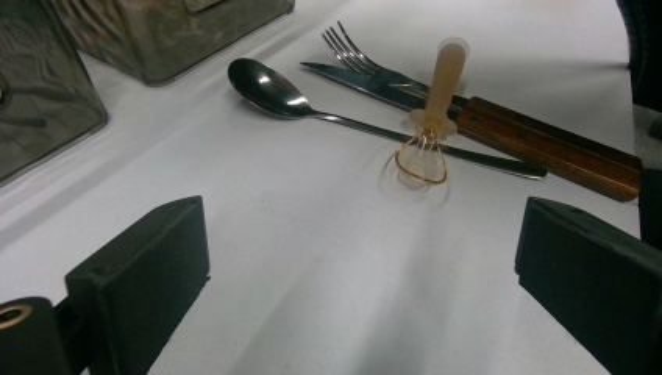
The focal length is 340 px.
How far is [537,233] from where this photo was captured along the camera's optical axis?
0.076 metres

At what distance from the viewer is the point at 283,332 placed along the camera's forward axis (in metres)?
0.124

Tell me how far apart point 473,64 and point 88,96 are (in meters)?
0.250

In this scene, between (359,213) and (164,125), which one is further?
(164,125)

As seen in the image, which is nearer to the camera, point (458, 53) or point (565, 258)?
point (565, 258)

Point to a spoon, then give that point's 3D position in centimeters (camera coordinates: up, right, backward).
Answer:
(267, 86), at (5.7, -3.6, -19.1)

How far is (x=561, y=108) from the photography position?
0.752 ft

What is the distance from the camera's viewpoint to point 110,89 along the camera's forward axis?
0.659 ft

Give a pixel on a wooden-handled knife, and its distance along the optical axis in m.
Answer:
(548, 144), 0.186 m

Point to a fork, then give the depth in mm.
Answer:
(348, 47), 254 mm

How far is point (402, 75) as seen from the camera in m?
0.228

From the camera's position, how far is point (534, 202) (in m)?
0.080

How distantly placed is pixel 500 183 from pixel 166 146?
177 millimetres

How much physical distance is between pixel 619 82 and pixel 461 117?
6.34 inches

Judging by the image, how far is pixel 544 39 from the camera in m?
0.293

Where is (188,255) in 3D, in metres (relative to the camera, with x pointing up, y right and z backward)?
(-0.016, -0.034, -0.080)

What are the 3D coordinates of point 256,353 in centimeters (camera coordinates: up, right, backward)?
(-5.8, -2.6, -11.8)

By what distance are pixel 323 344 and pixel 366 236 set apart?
0.162 ft

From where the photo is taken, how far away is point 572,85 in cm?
25.0

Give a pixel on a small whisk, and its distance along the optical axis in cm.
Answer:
[433,110], 19.2 cm
